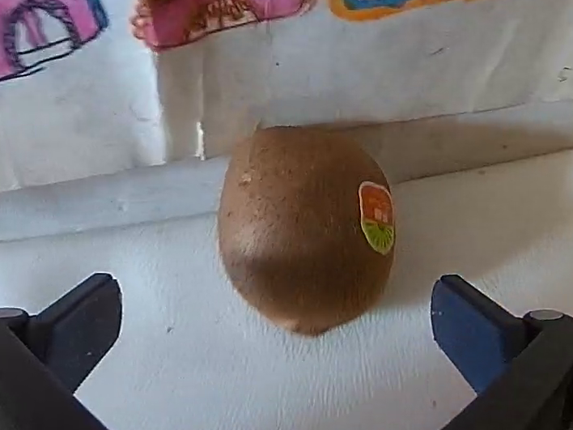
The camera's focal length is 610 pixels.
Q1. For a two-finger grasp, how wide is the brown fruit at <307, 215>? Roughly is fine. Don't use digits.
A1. Five centimetres

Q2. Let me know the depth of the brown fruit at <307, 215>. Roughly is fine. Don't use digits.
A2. Seventeen centimetres

